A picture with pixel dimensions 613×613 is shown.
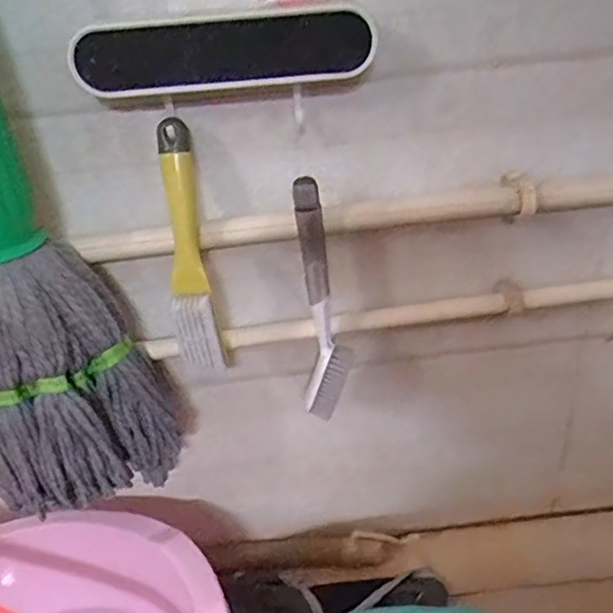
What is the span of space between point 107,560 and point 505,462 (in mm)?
507

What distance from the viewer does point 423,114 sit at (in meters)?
0.531

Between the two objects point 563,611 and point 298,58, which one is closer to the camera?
point 298,58

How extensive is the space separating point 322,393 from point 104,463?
211 millimetres

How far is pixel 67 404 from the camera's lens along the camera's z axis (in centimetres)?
50.6

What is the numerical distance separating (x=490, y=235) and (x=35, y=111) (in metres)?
0.428

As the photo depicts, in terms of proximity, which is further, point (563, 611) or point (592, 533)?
point (592, 533)

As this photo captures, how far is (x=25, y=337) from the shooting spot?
1.542 ft

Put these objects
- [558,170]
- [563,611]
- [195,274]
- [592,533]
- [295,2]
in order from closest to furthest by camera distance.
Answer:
[295,2] → [195,274] → [558,170] → [563,611] → [592,533]

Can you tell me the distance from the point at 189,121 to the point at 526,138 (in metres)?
0.300

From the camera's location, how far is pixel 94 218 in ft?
1.780

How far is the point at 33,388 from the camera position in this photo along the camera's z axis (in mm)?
498

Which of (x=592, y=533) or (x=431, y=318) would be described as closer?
(x=431, y=318)

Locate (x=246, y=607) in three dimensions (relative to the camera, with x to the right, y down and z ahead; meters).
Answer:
(-0.075, 0.374, 0.751)

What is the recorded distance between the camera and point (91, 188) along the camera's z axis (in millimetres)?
530

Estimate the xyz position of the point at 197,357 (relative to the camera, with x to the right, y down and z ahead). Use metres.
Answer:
(-0.098, 0.045, 0.539)

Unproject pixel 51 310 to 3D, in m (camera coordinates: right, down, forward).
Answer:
(-0.202, 0.003, 0.480)

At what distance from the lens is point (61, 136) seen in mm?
509

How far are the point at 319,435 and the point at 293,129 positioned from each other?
0.381 meters

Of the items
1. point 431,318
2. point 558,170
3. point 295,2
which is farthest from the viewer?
point 431,318

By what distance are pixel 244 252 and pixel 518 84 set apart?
0.285 m

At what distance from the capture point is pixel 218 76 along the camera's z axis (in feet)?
1.580

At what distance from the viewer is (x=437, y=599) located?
0.728 metres
